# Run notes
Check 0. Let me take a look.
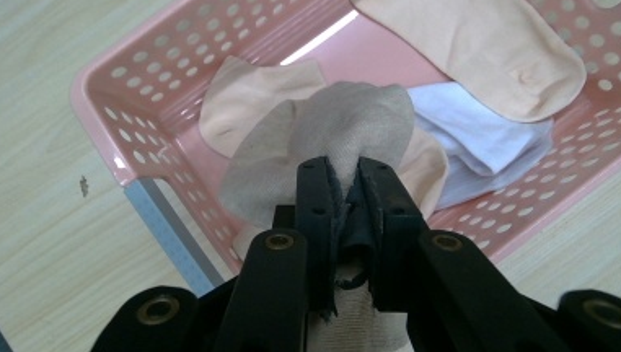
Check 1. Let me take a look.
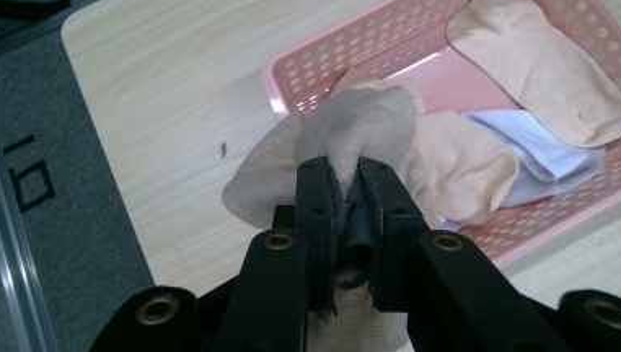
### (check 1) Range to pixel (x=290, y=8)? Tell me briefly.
Looks like 367 millimeters.

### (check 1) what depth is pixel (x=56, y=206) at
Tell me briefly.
1016 millimeters, roughly.

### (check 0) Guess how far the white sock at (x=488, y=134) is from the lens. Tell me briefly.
Somewhere near 236 millimeters.

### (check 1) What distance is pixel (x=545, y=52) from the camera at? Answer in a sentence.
I'd say 334 millimeters.

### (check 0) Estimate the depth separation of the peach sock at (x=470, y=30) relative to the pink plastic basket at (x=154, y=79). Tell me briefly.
Roughly 35 millimeters farther from the camera.

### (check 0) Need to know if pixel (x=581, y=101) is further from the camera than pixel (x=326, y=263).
yes

